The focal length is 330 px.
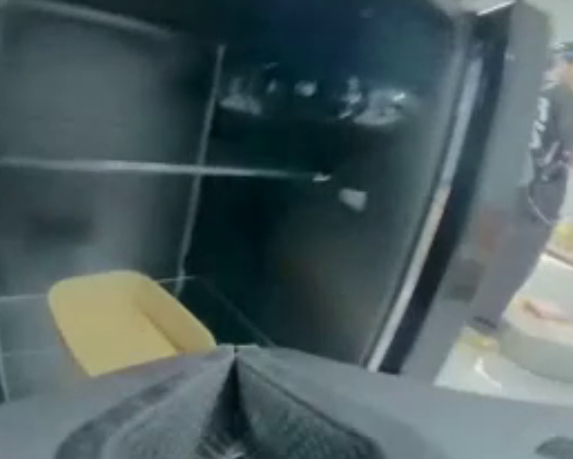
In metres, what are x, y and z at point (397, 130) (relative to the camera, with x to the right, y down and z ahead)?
(0.091, -0.077, 0.263)

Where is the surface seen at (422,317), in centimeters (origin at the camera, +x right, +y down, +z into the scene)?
(12.4, 8.1, 30.6)

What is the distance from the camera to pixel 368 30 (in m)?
0.230

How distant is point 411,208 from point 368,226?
40mm

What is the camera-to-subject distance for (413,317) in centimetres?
31.0

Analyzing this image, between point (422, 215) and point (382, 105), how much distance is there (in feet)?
0.304

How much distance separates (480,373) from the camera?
161.7cm

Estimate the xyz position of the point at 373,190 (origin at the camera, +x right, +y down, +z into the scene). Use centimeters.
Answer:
(7.5, -3.2, 28.8)

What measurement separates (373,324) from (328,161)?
0.153 meters

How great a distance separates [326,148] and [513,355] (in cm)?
202.8

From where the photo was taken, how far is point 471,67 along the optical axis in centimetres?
23.5

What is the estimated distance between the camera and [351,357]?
1.073 ft

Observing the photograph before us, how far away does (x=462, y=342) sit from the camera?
1843 mm

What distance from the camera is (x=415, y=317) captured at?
12.18 inches

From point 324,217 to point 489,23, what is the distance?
217 mm

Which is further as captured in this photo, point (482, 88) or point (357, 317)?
point (357, 317)

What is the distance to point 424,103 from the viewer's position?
247 millimetres

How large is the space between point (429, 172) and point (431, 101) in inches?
2.16

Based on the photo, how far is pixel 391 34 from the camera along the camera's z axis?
230 millimetres
